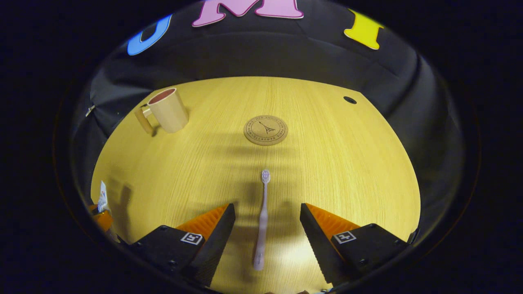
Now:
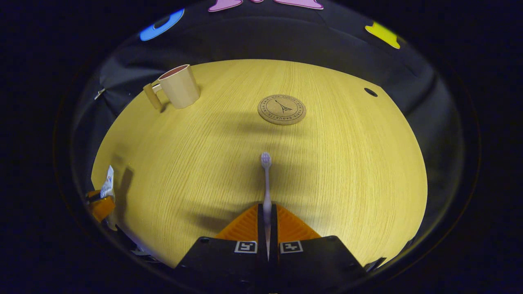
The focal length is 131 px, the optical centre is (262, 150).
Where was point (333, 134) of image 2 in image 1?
[314, 148]
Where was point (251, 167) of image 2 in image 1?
[243, 185]
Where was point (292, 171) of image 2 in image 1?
[279, 186]
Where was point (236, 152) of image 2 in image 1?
[228, 173]
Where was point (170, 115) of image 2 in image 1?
[162, 139]
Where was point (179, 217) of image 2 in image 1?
hidden
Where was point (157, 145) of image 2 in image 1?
[154, 169]
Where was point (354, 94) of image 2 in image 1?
[333, 105]
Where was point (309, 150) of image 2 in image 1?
[293, 166]
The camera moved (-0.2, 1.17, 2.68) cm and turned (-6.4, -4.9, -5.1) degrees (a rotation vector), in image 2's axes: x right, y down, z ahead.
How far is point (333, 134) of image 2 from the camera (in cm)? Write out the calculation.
In image 1: (314, 148)
Lens distortion: too large to triangulate
Depth by eye ≈ 20.6 cm
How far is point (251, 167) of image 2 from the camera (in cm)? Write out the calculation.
In image 1: (243, 185)
Lens distortion: too large to triangulate
Depth by eye ≈ 17.6 cm
